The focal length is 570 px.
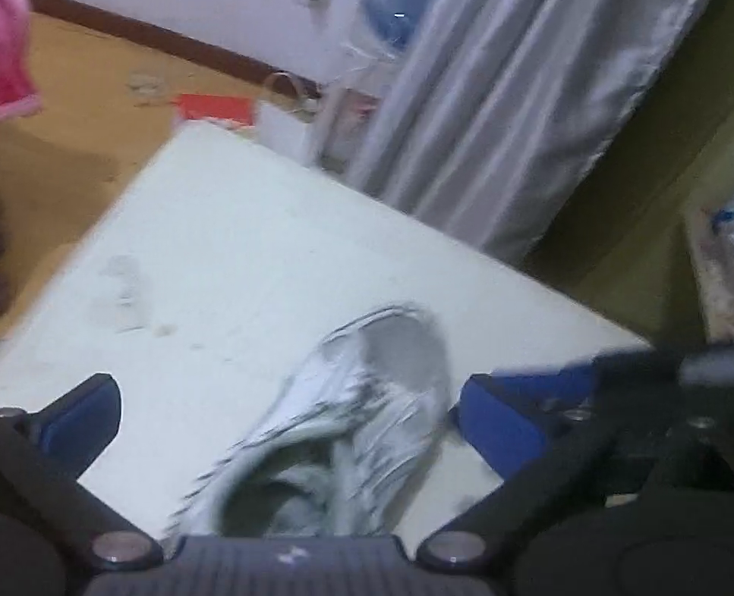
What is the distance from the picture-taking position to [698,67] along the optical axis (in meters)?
0.834

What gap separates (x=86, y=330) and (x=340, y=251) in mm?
212

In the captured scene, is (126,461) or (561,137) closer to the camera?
(126,461)

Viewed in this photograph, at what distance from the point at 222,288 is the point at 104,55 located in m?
1.197

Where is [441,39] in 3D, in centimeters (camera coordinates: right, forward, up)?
(14.7, 96.1, 47.0)

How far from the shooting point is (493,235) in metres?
0.970

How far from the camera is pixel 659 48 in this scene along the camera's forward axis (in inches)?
24.85

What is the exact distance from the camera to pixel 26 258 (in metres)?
0.934

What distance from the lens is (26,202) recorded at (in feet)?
3.246

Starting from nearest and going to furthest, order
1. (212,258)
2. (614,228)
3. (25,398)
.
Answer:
(25,398) → (212,258) → (614,228)

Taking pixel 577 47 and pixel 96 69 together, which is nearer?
pixel 577 47

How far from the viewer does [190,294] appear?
1.294 ft

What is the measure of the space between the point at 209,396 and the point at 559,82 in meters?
0.657

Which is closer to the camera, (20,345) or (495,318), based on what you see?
(20,345)

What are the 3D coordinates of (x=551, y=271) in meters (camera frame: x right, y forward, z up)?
(0.425, 1.257, 0.055)

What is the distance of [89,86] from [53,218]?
41.7cm

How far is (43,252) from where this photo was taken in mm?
956

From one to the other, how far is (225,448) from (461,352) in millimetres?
204

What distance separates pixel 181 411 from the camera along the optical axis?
350 millimetres

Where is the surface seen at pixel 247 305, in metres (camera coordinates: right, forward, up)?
(-0.086, 0.408, -0.006)

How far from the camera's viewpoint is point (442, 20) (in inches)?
37.33

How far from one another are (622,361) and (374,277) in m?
0.272

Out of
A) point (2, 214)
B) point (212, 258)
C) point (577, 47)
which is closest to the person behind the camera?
point (212, 258)
